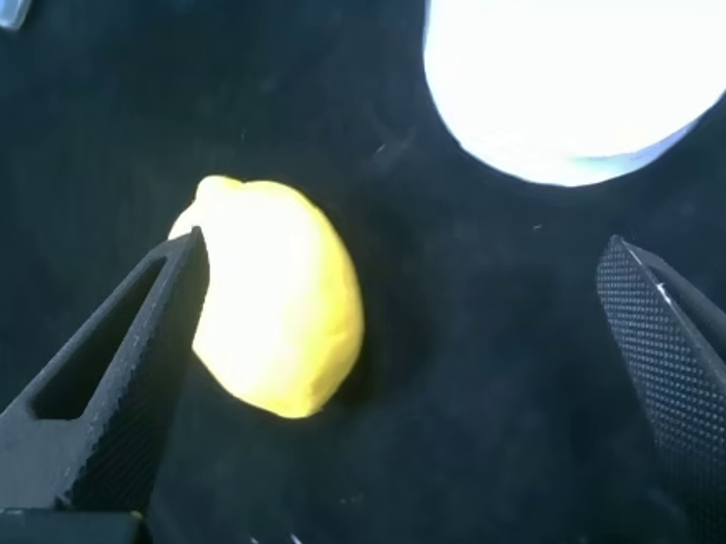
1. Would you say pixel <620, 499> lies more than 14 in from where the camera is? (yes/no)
No
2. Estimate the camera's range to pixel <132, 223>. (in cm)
24.3 cm
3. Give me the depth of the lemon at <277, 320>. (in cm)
16.2 cm
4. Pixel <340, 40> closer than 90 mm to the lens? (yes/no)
No
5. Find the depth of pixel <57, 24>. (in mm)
261 mm
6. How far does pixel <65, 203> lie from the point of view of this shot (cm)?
25.3 cm
